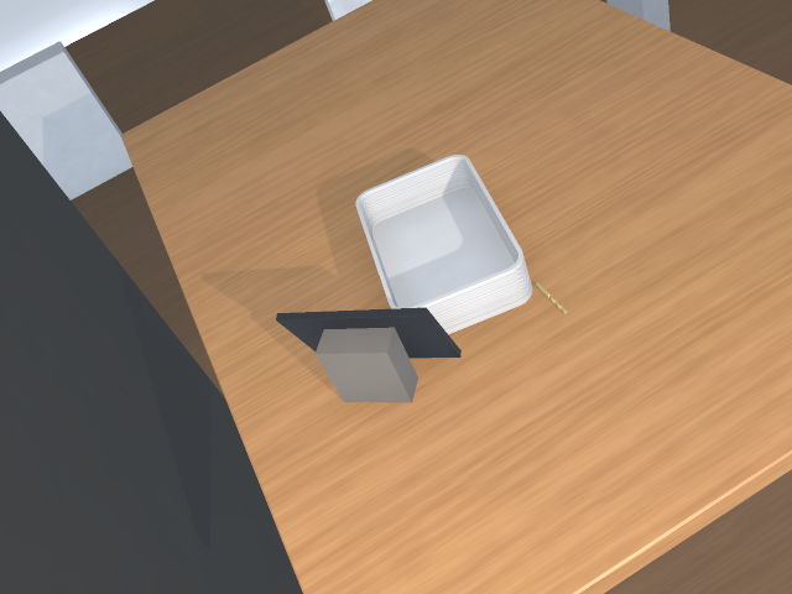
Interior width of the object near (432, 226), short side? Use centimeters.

14.3

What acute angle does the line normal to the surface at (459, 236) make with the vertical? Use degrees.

0

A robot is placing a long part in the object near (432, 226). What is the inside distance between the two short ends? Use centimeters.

22.5

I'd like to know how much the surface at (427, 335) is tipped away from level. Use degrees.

72

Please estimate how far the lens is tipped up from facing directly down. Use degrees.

47

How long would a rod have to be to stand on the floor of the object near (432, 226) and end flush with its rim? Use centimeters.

5.0

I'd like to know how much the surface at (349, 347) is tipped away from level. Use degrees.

2

